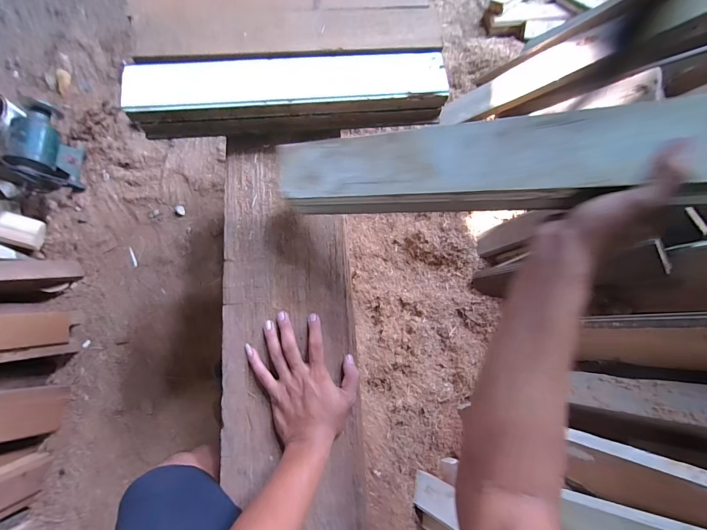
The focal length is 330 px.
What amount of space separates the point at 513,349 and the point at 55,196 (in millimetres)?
1523

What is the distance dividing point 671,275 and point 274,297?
30.65 inches

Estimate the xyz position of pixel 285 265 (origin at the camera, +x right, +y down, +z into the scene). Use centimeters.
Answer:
(-10.9, 0.0, 53.6)

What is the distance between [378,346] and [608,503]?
56.5cm

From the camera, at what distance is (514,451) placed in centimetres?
31.6

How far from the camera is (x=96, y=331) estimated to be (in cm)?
112.1

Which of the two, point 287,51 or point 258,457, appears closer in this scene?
point 258,457

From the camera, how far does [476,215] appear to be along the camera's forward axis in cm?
104.4

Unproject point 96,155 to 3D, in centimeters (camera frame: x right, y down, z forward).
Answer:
(-95.6, -40.7, 123.7)

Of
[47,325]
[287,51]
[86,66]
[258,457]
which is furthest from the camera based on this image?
[86,66]

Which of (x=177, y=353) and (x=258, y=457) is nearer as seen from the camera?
(x=258, y=457)

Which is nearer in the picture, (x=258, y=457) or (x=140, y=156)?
(x=258, y=457)

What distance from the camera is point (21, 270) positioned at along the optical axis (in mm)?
1045

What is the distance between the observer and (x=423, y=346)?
0.94 metres

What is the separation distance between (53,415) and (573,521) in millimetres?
1435

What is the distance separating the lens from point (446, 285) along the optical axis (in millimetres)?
1034

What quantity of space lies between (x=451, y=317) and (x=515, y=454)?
658 millimetres

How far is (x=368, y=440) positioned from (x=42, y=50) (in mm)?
1883

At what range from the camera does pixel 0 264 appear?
101.7 cm

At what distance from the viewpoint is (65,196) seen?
1.19 m

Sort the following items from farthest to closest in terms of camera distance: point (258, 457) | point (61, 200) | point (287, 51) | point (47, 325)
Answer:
point (61, 200), point (47, 325), point (287, 51), point (258, 457)

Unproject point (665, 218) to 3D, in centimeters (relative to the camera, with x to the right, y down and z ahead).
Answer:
(60.9, -9.2, 65.0)

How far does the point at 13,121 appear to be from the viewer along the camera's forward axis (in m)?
1.06
